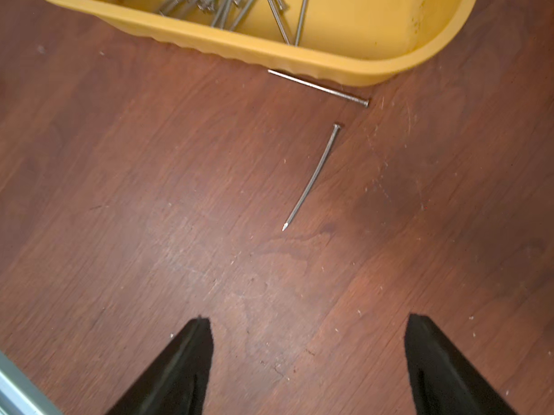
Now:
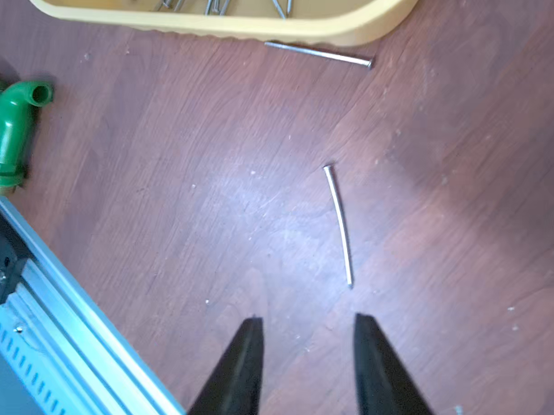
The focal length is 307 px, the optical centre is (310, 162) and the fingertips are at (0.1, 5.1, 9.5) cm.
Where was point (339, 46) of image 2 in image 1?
[341, 84]
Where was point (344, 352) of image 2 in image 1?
[325, 375]
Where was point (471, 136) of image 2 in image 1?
[443, 173]
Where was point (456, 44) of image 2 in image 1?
[434, 98]
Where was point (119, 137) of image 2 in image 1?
[74, 145]
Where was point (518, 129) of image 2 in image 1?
[477, 169]
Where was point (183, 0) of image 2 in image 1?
[185, 14]
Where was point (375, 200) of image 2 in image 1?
[363, 224]
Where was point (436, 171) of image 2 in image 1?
[416, 200]
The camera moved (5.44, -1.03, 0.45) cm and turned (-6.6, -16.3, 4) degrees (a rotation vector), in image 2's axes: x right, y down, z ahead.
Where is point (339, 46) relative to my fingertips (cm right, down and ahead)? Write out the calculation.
Same point in image 1: (341, 84)
Lens distortion: small
Without the rotation = (341, 84) rotated by (6.6, 16.3, -4) degrees = (430, 32)
Shift in x = 430 - 339 = 91 px
Pixels from centre = 430 - 310 = 120 px
Depth = (focal length · move right - pixels from centre · move ahead) / shift = (307 · 5.44 - 120 · 0.45) / 91 = (1670.08 - 54) / 91 = 1616.08 / 91 = 17.8 cm
Right of the camera ≈ 1.7 cm
Down from the camera ≈ -6.3 cm
From the fingertips = (right, down, depth) - fingertips = (1.7, -6.3, 17.8) - (0.1, 5.1, 9.5) = (1.6, -11.4, 8.3) cm
Between the fingers? no
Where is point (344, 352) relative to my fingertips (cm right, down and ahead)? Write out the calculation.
Same point in image 1: (325, 375)
Lens distortion: small
Without the rotation = (325, 375) rotated by (6.6, 16.3, -4) degrees = (426, 333)
Shift in x = 426 - 344 = 82 px
Pixels from centre = 426 - 310 = 116 px
Depth = (focal length · move right - pixels from centre · move ahead) / shift = (307 · 5.44 - 116 · 0.45) / 82 = (1670.08 - 52.2) / 82 = 1617.88 / 82 = 19.7 cm
Right of the camera ≈ 2.2 cm
Down from the camera ≈ 11.4 cm
From the fingertips = (right, down, depth) - fingertips = (2.2, 11.4, 19.7) - (0.1, 5.1, 9.5) = (2.1, 6.3, 10.2) cm
Between the fingers? no
